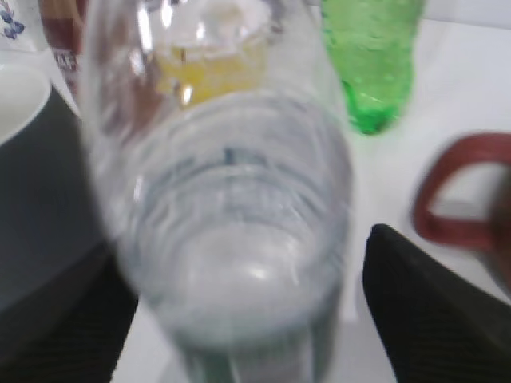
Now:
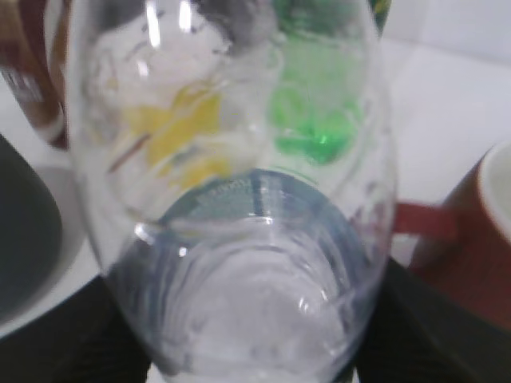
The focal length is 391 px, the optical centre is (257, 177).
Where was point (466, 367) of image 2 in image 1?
on the gripper
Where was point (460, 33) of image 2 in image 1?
[510, 0]
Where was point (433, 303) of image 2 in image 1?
on the gripper
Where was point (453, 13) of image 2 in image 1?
out of view
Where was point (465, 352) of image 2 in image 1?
on the gripper
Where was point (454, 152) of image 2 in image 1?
out of view
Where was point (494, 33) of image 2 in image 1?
out of view
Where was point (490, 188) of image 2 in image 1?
out of view
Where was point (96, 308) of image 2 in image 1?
on the gripper
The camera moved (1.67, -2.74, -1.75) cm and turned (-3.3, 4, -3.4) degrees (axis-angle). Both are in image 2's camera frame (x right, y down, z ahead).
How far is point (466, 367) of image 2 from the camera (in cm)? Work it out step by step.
Match in image 1: it moves with the camera, so can't triangulate
Depth by eye ≈ 5.7 cm
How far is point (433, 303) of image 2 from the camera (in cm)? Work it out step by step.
Match in image 1: it moves with the camera, so can't triangulate
Depth by eye ≈ 7.9 cm
